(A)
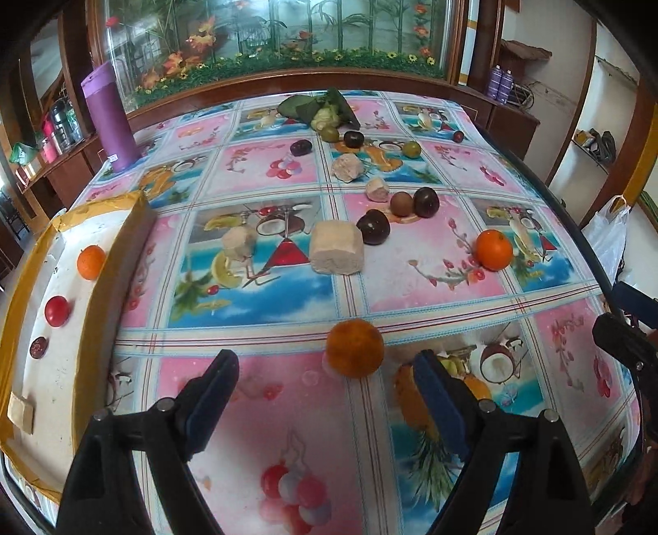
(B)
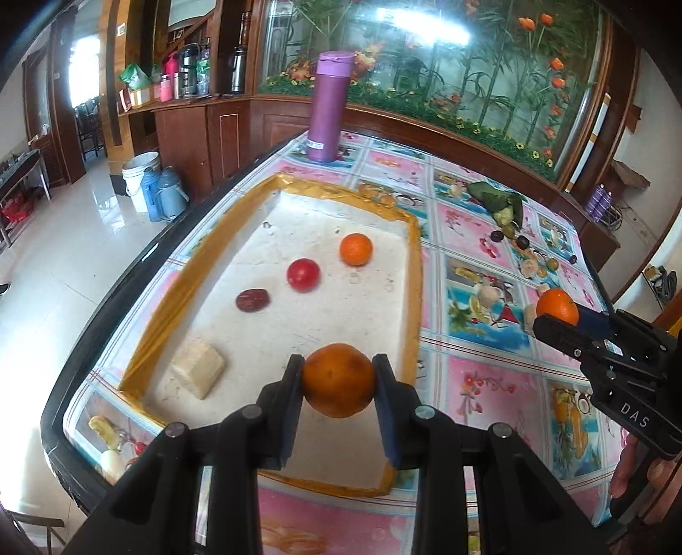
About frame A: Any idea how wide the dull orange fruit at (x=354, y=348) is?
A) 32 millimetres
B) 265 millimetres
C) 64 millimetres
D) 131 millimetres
A) 32 millimetres

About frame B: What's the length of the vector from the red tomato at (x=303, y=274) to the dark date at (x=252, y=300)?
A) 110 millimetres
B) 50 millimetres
B) 50 millimetres

